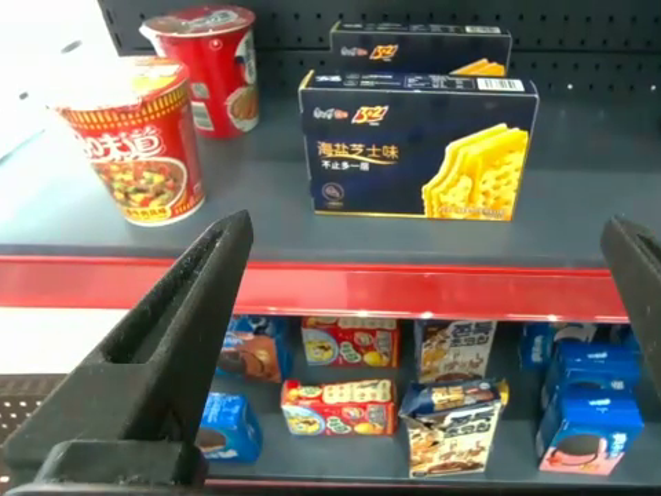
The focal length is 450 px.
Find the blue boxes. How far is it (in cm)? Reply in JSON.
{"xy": [419, 145], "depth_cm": 30.7}
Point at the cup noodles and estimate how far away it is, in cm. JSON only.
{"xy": [130, 139], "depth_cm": 28.9}
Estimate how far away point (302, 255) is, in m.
0.32
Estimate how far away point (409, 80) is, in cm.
29.5
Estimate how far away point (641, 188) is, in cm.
39.3
